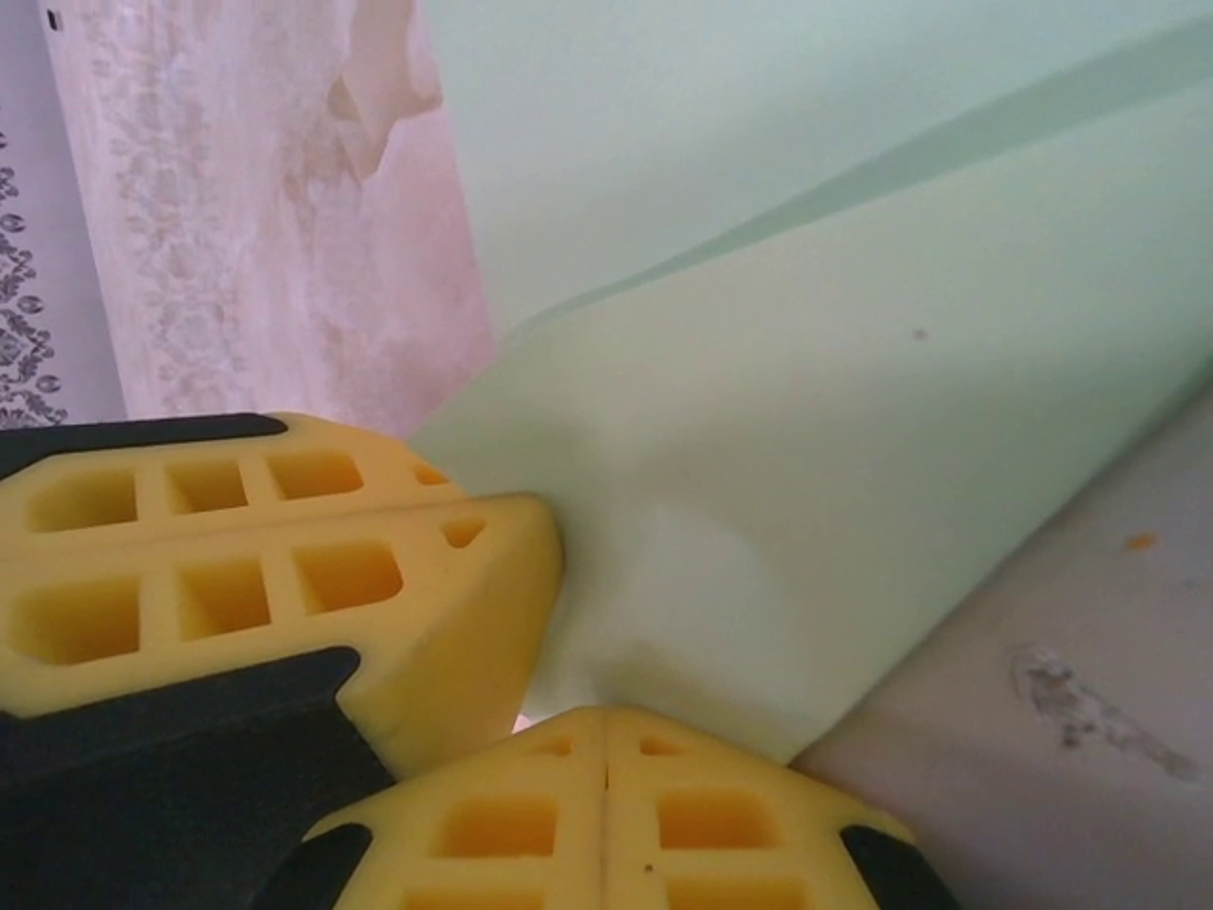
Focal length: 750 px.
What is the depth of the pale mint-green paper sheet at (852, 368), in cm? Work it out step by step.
Real span ~ 3.3 cm
Endpoints: (801, 228), (943, 614)
Span in the image = sqrt((943 - 801)**2 + (614 - 228)**2) = 411 px
Distance = focal length * real span / span in the image = 750 * 3.3 / 411 = 6.0 cm
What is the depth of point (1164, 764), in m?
0.048
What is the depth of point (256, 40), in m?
0.163
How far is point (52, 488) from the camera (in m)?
0.075
